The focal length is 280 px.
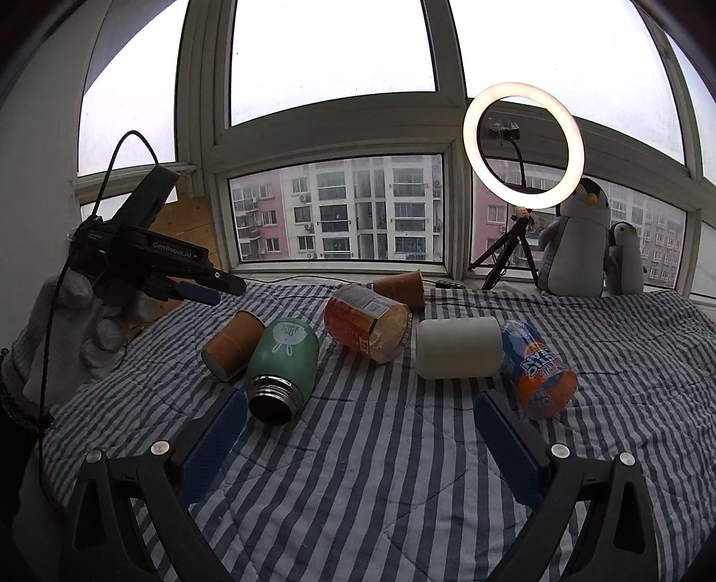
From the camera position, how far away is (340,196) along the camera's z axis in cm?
69.9

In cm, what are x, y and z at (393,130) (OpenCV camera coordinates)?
(8.0, -41.0, 52.9)

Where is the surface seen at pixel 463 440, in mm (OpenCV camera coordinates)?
(102, 126, 232)

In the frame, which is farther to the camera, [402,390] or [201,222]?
[201,222]

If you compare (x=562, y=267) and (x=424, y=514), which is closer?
(x=424, y=514)

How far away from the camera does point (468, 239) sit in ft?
2.025

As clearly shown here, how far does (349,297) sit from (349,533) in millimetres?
278

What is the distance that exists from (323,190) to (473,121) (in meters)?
0.433

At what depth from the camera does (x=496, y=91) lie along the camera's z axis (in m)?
0.338

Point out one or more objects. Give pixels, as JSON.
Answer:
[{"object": "ring light", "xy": [523, 145]}]

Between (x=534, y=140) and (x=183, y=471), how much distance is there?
71.1cm

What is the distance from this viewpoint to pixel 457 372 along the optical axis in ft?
0.988

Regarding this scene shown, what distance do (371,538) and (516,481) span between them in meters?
0.150

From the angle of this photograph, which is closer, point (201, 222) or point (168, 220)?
point (168, 220)

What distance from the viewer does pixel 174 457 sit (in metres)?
0.060

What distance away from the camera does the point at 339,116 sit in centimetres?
54.0

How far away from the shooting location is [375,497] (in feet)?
0.620

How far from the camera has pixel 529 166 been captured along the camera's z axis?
1.521 feet
